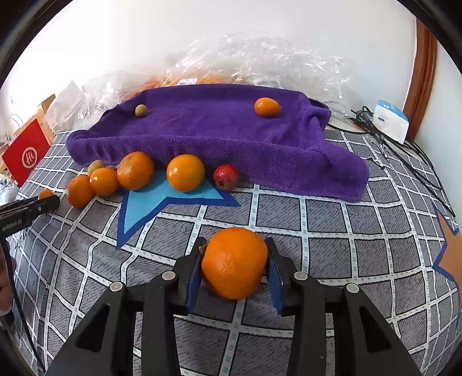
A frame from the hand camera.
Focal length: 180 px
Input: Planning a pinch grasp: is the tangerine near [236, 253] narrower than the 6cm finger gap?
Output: yes
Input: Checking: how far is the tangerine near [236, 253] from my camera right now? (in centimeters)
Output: 9.1cm
